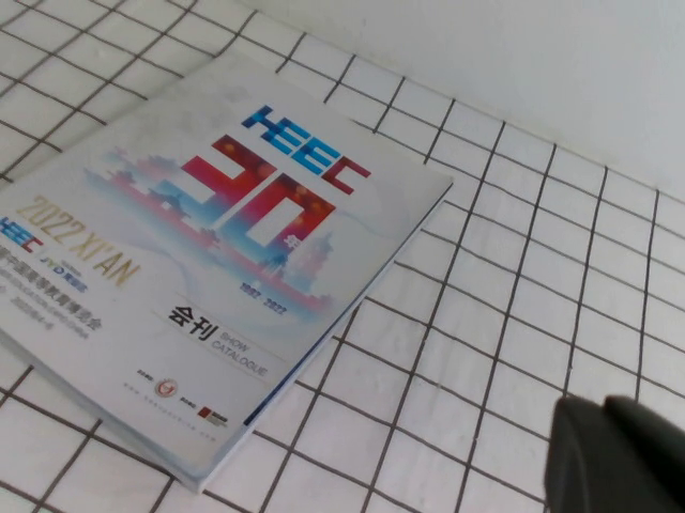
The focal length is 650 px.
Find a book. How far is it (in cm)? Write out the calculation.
Position in the image: (188, 251)
Edge pixels: (79, 143), (325, 339)
Size in pixels = sqrt((325 - 79)^2 + (339 - 143)^2) = 315 px
True size ≈ 21.1 cm
Distance = focal length * true size / size in pixels = 650 * 21.1 / 315 = 43.5 cm
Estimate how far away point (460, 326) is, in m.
0.433
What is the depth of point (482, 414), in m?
0.399
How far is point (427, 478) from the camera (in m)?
0.365
